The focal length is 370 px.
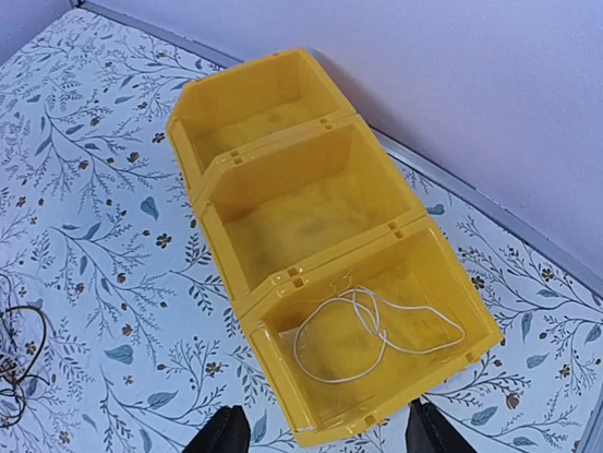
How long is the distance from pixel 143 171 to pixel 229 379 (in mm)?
255

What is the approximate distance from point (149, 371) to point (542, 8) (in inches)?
18.01

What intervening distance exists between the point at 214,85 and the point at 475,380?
40.0cm

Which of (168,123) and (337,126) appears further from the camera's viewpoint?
(168,123)

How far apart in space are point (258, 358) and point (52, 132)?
438mm

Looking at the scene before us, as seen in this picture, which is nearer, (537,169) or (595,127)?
(595,127)

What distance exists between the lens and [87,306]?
342 millimetres

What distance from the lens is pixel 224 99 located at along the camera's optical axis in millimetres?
396

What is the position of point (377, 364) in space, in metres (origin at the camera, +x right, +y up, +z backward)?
(0.068, -0.123, -0.313)

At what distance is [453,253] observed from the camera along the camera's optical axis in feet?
0.912

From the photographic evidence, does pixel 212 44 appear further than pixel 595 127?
Yes

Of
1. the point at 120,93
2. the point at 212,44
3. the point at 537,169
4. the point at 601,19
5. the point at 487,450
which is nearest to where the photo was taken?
the point at 601,19

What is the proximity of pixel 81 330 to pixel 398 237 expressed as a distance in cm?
32.5

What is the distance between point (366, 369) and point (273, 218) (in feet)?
0.569

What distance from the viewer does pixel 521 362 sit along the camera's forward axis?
0.309 meters

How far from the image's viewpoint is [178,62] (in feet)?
1.621

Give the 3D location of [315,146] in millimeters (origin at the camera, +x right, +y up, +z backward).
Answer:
(13, 74, -342)

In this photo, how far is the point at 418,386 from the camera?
23.8 centimetres

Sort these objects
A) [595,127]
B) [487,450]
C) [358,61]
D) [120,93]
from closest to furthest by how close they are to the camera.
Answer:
[595,127] < [487,450] < [358,61] < [120,93]

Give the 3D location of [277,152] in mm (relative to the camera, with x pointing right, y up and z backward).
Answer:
(-21, 65, -323)

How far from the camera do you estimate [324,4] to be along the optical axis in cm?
34.2

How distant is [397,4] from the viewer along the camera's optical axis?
0.292 m

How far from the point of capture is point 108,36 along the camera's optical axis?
0.542 meters
